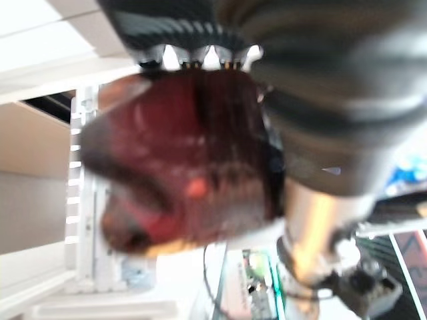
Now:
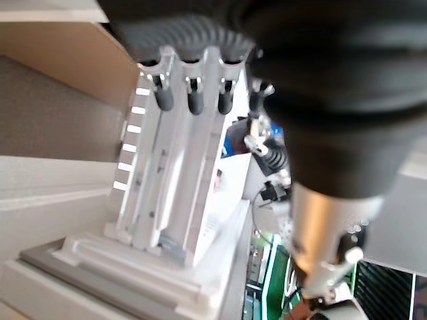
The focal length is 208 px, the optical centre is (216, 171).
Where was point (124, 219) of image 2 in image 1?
[82, 268]
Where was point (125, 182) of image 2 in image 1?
[76, 233]
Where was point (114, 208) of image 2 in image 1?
[70, 262]
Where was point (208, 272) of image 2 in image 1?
[176, 284]
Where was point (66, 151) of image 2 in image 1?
[13, 241]
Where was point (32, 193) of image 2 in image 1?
out of view
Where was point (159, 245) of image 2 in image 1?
[124, 280]
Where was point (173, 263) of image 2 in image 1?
[141, 289]
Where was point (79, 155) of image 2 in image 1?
[28, 241]
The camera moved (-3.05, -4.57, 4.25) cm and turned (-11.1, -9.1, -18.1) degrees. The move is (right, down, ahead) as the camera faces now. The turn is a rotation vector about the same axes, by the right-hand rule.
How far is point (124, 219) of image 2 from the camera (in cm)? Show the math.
In image 1: (82, 268)
Lens distortion: small
Corrected for the turn = (82, 268) rotated by (11.1, 9.1, 18.1) degrees = (115, 182)
Shift in y = 182 - 219 = -37 px
Pixels from centre = 182 - 171 = 11 px
Depth = (focal length * move down - pixels from centre * move ahead) / shift = (208 * (-4.57) - 11 * 4.25) / (-37) = (-950.56 - 46.75) / (-37) = -997.31 / (-37) = 27.0 cm
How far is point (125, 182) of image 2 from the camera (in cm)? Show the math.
In image 1: (76, 233)
Lens distortion: small
Corrected for the turn = (76, 233) rotated by (11.1, 9.1, 18.1) degrees = (117, 152)
Shift in y = 152 - 182 = -30 px
Pixels from centre = 152 - 171 = -19 px
Depth = (focal length * move down - pixels from centre * move ahead) / shift = (208 * (-4.57) - (-19) * 4.25) / (-30) = (-950.56 - (-80.75)) / (-30) = -869.81 / (-30) = 29.0 cm
